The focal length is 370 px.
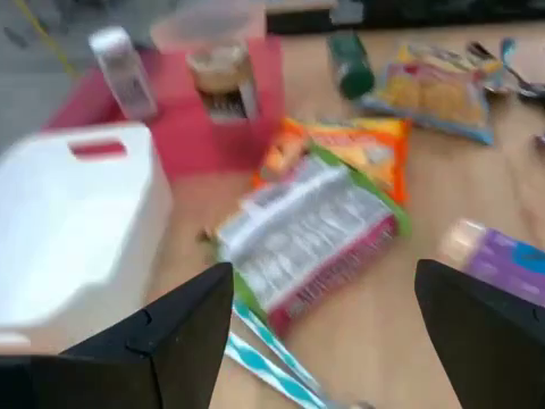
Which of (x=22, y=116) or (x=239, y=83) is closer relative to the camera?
(x=239, y=83)

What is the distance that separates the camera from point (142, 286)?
0.992 ft

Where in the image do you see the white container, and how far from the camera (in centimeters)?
[41, 228], 36.5 centimeters

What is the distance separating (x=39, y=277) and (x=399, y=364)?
0.314 metres

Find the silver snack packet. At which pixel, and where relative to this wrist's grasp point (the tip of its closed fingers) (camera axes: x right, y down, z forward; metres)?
[308,240], offset (0.011, 0.006, 0.156)

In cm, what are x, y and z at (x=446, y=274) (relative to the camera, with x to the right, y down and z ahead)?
(4.3, 1.7, 8.9)

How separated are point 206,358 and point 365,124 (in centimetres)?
31.9

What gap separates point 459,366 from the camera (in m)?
0.082

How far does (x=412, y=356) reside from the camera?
9.24 inches

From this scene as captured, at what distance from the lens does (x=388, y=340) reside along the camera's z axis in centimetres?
24.5

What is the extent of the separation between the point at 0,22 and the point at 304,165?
16.227 ft

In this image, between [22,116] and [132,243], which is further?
[22,116]

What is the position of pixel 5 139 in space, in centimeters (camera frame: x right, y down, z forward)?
(-161.1, -39.3, 227.0)

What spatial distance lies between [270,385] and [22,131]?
103.72 inches

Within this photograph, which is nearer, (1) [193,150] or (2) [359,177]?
(2) [359,177]

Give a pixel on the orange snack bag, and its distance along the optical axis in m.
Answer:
(359,149), 0.332 m

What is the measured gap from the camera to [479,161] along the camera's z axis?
0.344 meters

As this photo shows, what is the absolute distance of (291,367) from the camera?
0.236 meters

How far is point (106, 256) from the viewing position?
34.3 centimetres

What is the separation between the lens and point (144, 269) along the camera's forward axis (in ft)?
1.010
